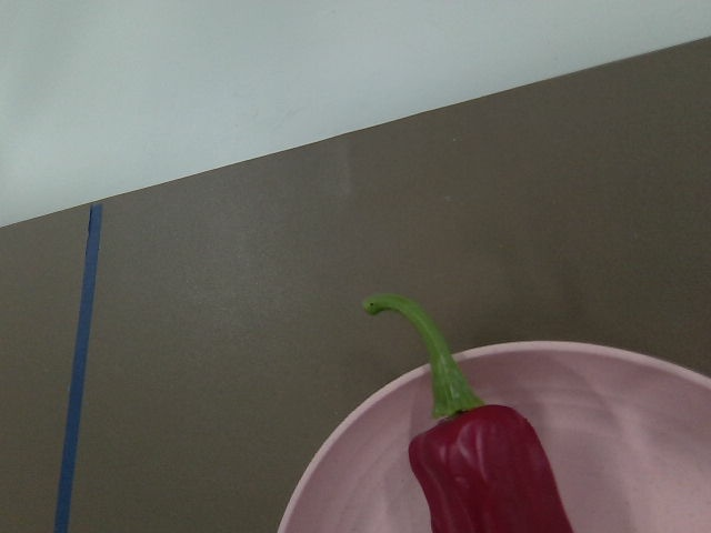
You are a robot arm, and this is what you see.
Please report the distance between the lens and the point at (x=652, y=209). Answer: About 197 mm.
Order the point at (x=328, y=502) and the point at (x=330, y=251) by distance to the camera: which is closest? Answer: The point at (x=328, y=502).
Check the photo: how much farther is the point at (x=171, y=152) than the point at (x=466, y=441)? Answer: About 302 mm.
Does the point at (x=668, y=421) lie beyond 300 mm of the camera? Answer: No.
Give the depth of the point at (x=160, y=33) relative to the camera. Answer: About 512 mm.
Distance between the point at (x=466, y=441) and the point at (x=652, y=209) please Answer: About 117 mm.
